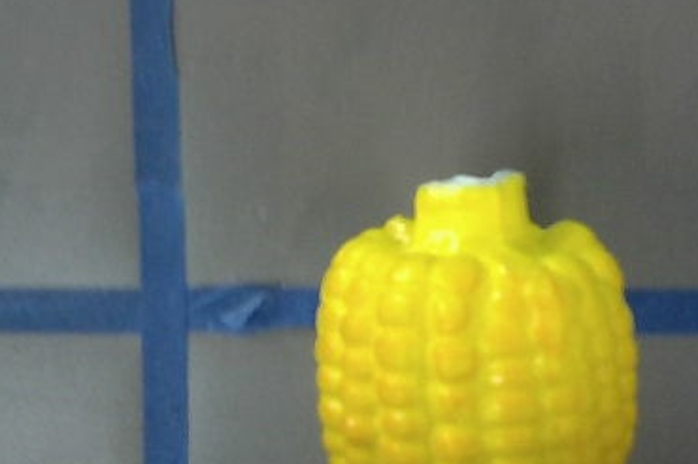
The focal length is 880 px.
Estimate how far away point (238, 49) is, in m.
0.185
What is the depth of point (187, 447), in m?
0.191
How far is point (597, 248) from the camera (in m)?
0.141
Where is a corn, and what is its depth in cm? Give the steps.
Location: (478, 348)
Endpoints: (321, 413), (634, 413)
Span in the image = 634 - 321 = 313 px
Physical span ≈ 4.9 cm
Depth = focal length * physical span / span in the image = 880 * 4.9 / 313 = 13.8 cm
